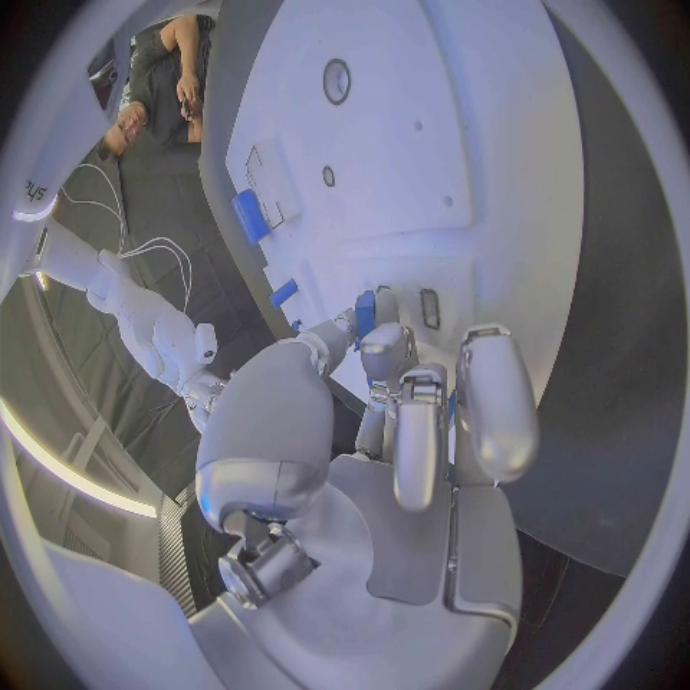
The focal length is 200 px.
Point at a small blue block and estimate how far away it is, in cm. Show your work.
Position in the image: (247, 209)
Edges: (241, 193), (260, 238)
Apparent size = sqrt((260 - 241)**2 + (238 - 193)**2) = 49 px
Actual size ~ 5.7 cm
Distance = focal length * actual size / apparent size = 200 * 5.7 / 49 = 23.3 cm
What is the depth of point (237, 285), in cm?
102.4
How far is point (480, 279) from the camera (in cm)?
8.6
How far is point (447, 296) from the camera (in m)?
0.102
